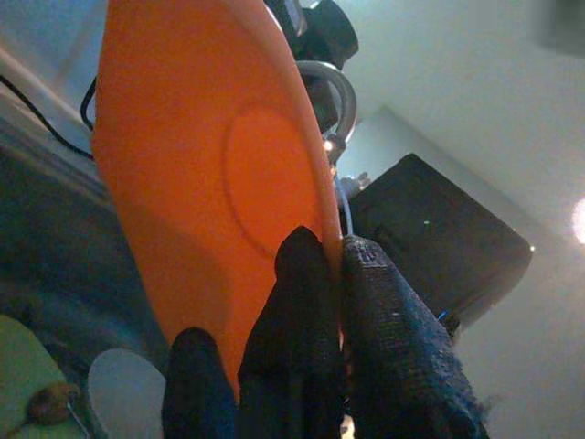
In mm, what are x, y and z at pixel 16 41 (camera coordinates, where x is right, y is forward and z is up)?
(-306, 402, 199)

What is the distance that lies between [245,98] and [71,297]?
509 millimetres

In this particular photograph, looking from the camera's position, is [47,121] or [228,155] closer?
[228,155]

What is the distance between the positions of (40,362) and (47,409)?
62 millimetres

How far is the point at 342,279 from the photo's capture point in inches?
3.13

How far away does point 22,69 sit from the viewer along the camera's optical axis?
419mm

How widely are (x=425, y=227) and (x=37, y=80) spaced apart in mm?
605

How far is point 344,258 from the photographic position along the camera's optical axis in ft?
0.273

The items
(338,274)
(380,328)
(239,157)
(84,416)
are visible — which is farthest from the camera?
(84,416)

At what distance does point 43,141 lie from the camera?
425mm

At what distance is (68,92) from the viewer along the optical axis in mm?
458

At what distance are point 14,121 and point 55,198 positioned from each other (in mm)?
95

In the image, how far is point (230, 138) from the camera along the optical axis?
0.165 meters

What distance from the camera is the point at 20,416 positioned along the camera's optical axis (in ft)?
1.171

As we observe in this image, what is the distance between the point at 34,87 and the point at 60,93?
0.028 m

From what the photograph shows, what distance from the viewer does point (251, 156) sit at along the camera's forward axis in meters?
0.162

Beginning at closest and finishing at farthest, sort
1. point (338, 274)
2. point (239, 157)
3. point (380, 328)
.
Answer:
point (380, 328) → point (338, 274) → point (239, 157)

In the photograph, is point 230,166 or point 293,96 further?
point 230,166

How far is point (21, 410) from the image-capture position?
1.186 ft

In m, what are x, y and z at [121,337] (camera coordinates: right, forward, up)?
(-0.266, 0.561, -0.176)

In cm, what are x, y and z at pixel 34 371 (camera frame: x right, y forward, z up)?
(-28.5, 40.1, -16.4)

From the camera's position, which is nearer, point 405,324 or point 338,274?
point 405,324
